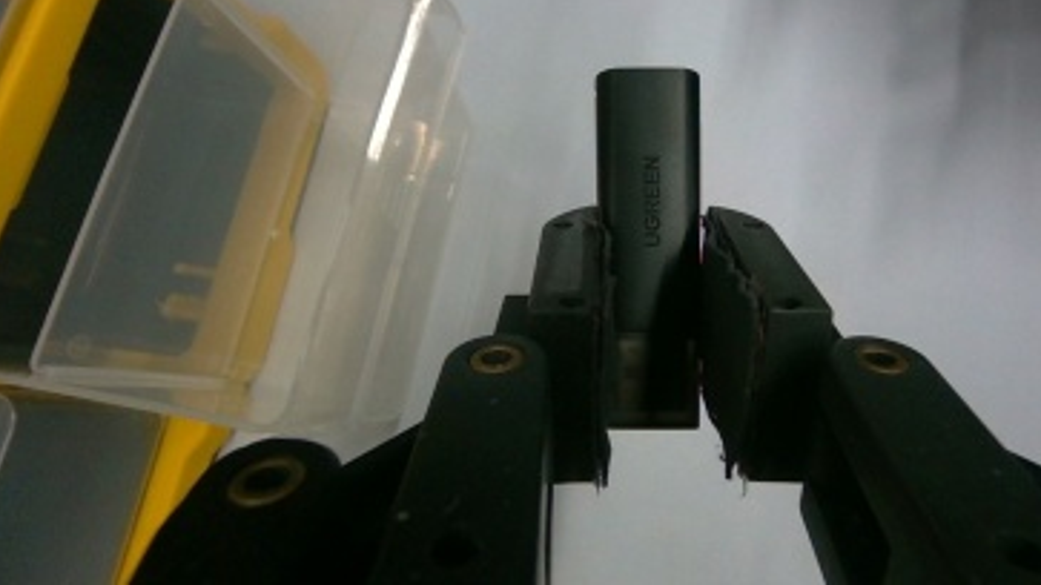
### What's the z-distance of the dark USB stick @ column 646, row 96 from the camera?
about 0.09 m

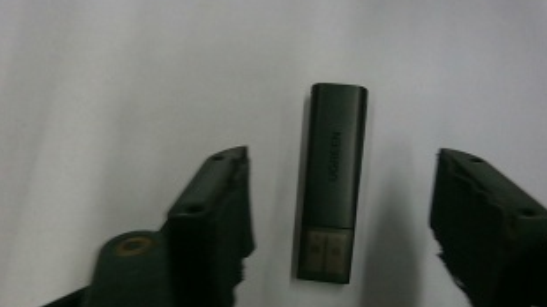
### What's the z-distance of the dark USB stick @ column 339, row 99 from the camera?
about 0.12 m

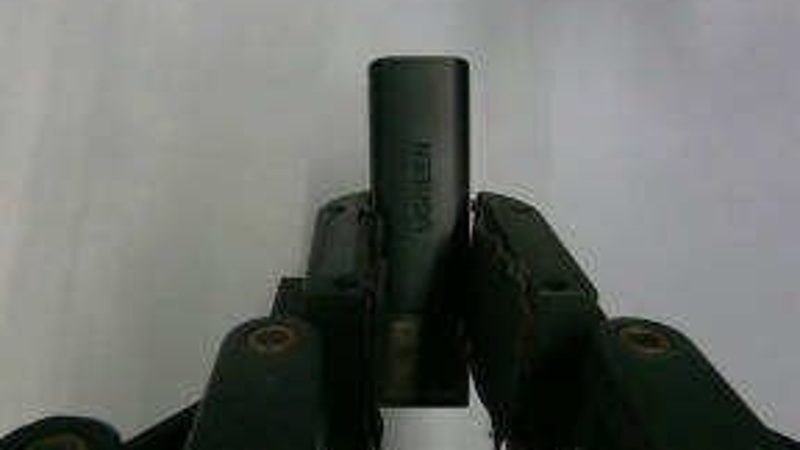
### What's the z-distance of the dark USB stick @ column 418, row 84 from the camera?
about 0.09 m

